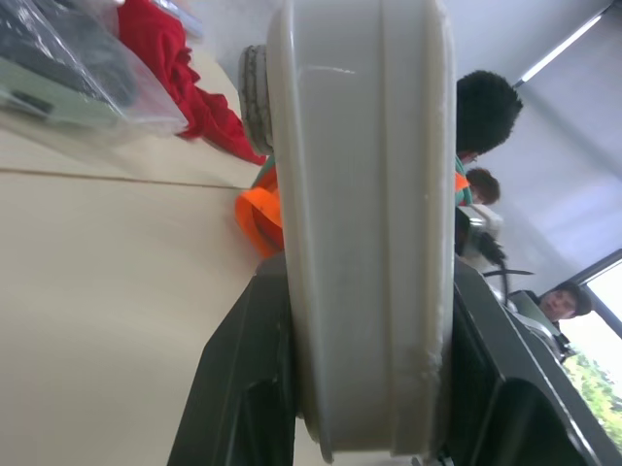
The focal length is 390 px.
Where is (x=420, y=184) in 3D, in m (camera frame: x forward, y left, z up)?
(0.056, -0.016, 0.007)

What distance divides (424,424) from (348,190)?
40 mm

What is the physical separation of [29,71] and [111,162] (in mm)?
86

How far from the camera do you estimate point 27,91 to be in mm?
288

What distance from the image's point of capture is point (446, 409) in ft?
0.202

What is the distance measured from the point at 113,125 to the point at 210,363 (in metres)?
0.353

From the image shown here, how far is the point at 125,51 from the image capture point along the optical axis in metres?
0.331

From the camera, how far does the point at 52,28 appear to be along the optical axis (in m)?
0.282

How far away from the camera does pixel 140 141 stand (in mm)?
363

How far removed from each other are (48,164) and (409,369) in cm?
30.2

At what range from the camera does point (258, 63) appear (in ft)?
0.203

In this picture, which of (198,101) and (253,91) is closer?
(253,91)

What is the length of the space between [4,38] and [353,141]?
338 millimetres

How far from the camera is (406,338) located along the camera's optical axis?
0.059 metres

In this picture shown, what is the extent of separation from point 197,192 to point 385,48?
1.175 feet

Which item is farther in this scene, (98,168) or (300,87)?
(98,168)

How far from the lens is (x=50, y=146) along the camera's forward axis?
281mm

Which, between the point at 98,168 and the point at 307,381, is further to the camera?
the point at 98,168

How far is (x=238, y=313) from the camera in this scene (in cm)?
6.4

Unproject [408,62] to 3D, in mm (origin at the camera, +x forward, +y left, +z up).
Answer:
(55, -14, 25)

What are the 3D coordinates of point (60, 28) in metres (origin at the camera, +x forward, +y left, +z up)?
(0.285, 0.189, 0.156)

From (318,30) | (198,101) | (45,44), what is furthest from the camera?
(198,101)

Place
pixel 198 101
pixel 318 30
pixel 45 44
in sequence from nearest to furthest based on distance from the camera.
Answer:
pixel 318 30 < pixel 45 44 < pixel 198 101
